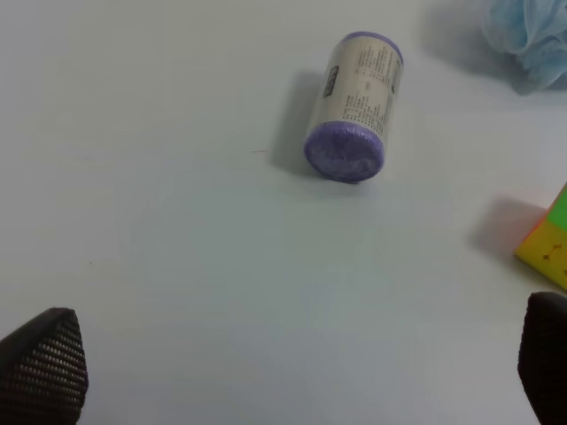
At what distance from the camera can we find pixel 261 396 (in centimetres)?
34.6

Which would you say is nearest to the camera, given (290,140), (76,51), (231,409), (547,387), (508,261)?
(547,387)

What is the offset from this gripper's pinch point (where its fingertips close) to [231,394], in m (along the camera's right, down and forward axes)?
(-0.038, 0.087, 0.226)

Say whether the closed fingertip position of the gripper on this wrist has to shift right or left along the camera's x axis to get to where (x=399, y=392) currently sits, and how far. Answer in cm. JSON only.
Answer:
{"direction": "right", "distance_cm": 6.9}

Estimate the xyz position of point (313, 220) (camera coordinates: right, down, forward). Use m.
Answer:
(0.021, 0.005, 0.417)

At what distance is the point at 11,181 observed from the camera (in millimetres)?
429

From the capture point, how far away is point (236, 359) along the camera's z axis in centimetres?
35.8

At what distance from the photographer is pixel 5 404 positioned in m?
0.09

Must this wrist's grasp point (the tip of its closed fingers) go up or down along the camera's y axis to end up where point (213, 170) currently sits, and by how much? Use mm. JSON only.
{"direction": "up", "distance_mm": 63}

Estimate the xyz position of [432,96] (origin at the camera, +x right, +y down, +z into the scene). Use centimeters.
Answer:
(13.3, -10.7, 49.2)

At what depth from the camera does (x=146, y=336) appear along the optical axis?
0.36 metres

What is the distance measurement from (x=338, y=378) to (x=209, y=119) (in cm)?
24.3

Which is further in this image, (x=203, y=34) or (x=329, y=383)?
(x=203, y=34)

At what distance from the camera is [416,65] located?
20.14 inches

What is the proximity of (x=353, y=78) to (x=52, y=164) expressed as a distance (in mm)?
248

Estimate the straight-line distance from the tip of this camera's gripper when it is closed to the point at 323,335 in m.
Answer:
0.26

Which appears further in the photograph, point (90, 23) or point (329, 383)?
point (90, 23)

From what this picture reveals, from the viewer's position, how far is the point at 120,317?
0.37 m

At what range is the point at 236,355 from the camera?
36.0 centimetres

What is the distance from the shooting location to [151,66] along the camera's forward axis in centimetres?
50.1

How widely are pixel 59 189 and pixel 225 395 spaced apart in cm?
21.0

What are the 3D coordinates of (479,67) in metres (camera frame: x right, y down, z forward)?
(0.182, -0.138, 0.512)

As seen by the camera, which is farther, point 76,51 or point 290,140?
point 76,51

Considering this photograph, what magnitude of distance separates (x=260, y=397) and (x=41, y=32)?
1.327ft

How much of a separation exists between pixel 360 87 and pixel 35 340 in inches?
13.64

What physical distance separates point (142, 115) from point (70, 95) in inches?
2.70

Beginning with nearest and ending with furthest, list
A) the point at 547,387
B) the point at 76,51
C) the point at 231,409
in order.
the point at 547,387 < the point at 231,409 < the point at 76,51
